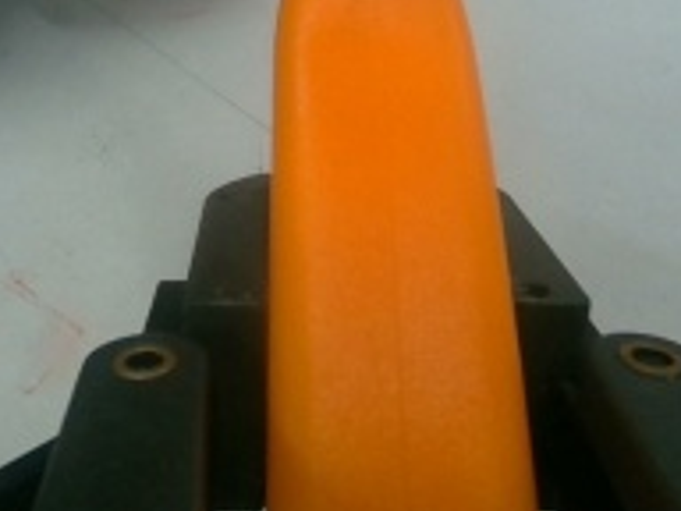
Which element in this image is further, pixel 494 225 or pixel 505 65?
pixel 505 65

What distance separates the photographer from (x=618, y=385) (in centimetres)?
7.2

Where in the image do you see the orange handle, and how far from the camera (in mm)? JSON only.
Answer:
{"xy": [388, 211], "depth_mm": 78}

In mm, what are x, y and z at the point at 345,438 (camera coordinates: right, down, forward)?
(0, 16, 70)

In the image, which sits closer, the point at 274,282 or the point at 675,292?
the point at 274,282

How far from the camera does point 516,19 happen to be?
0.251 metres

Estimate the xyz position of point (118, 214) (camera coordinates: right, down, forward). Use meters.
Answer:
(-0.072, -0.013, 0.246)

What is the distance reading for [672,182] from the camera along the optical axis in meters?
0.206

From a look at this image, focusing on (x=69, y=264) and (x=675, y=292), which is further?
(x=69, y=264)

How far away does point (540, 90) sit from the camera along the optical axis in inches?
9.17

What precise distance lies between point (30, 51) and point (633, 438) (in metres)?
0.305

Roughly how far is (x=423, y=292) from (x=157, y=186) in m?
0.188

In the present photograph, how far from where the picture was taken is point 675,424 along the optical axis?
0.066 m

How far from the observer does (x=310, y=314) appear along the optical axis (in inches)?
2.93

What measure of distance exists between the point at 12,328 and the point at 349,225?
0.610ft

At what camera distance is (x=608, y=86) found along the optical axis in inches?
8.96

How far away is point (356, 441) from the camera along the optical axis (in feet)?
0.230

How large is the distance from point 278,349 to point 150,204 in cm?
18.1
